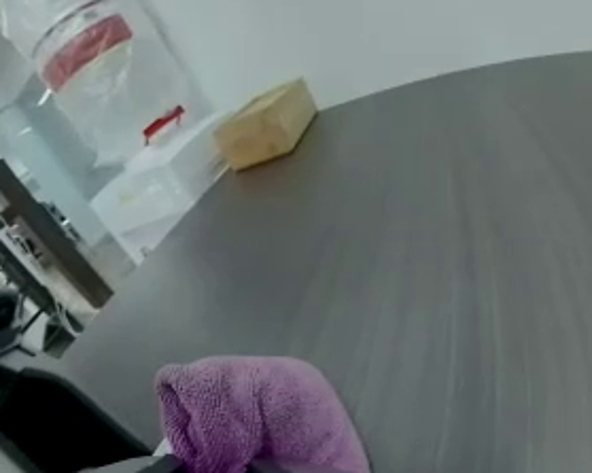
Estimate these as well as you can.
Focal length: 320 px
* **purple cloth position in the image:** column 232, row 442
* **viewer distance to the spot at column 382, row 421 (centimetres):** 13
